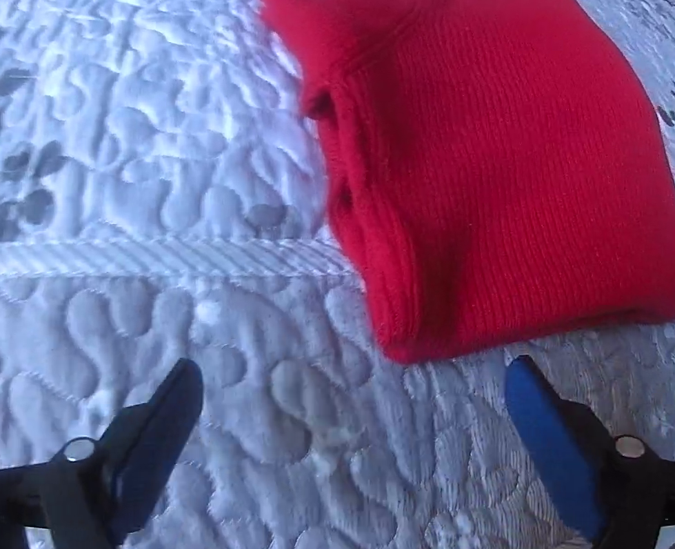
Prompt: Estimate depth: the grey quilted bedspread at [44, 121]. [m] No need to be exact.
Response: 0.16

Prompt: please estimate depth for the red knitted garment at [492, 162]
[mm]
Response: 163

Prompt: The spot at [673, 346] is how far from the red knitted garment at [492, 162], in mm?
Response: 163

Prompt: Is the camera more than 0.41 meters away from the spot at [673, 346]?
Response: no

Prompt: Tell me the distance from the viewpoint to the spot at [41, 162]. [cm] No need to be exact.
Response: 15

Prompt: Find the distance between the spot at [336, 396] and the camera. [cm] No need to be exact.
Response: 15

